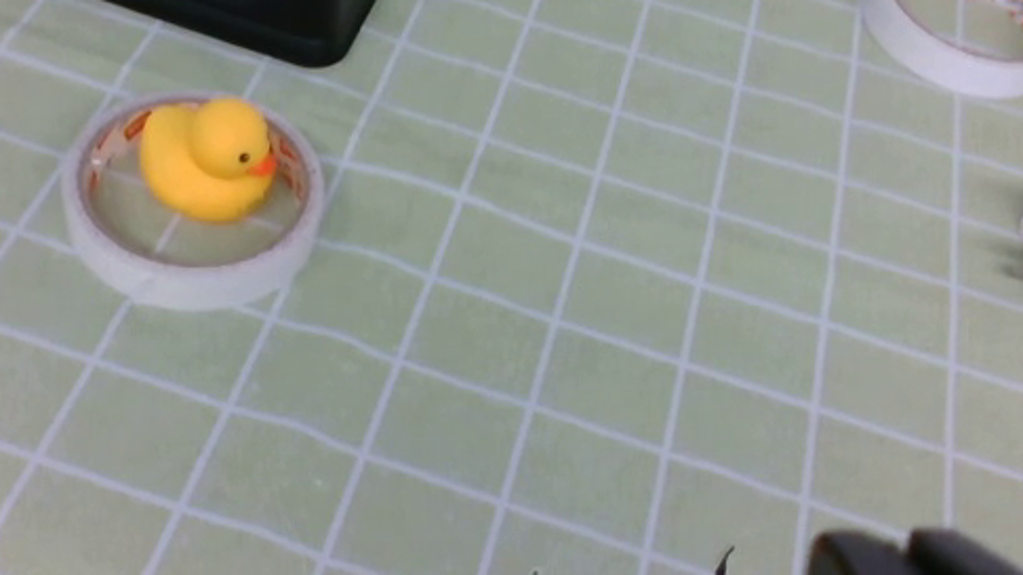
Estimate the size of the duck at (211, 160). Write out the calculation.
Actual size ≈ 5.0 cm
Edge pixels: (139, 160), (274, 160)
Size in the image = 274 - 139 = 135 px
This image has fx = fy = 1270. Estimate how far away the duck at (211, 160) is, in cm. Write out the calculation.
Distance from the camera = focal length * actual size / size in the image = 1270 * 5.0 / 135 = 47.0 cm
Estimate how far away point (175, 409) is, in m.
0.416
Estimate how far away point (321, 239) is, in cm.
46.8
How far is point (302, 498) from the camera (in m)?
0.404
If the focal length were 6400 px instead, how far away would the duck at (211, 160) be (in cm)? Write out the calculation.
Distance from the camera = focal length * actual size / size in the image = 6400 * 5.0 / 135 = 237.0 cm
